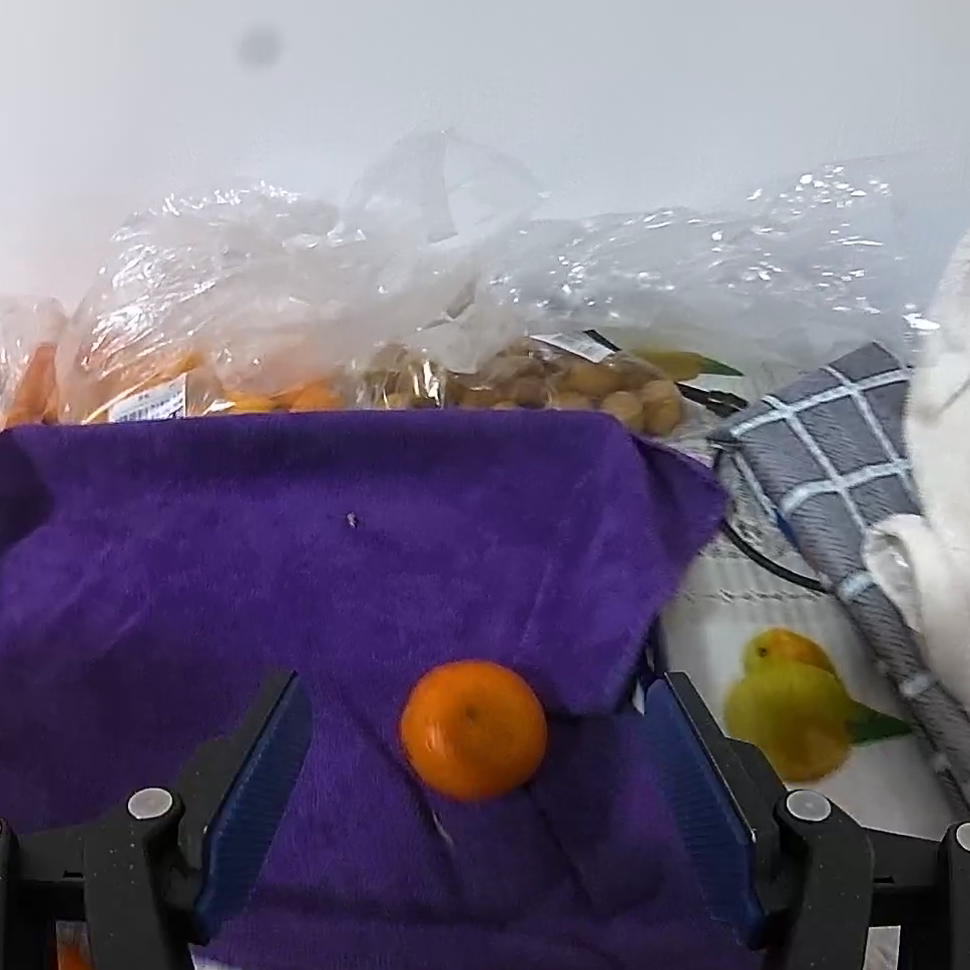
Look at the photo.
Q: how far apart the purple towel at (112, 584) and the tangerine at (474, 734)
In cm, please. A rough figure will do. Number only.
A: 18
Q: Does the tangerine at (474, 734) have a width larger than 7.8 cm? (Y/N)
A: N
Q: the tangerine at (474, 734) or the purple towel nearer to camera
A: tangerine
